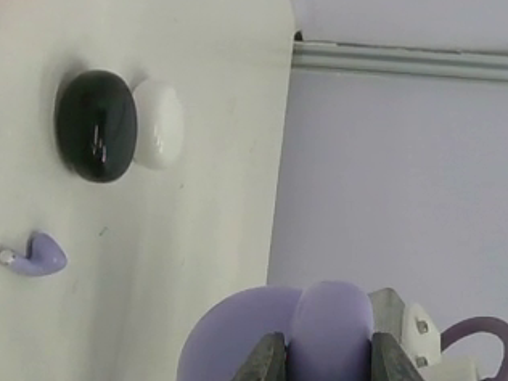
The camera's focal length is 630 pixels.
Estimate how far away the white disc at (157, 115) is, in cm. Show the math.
True span ≈ 4.7 cm
Endpoints: (157, 80), (159, 169)
Span in the image = √((159 − 157)² + (169 − 80)²) = 89 px
Depth = focal length × true span ÷ span in the image = 630 × 4.7 ÷ 89 = 33.3 cm
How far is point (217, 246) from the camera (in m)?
0.550
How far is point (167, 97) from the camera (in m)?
0.339
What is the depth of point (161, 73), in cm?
37.6
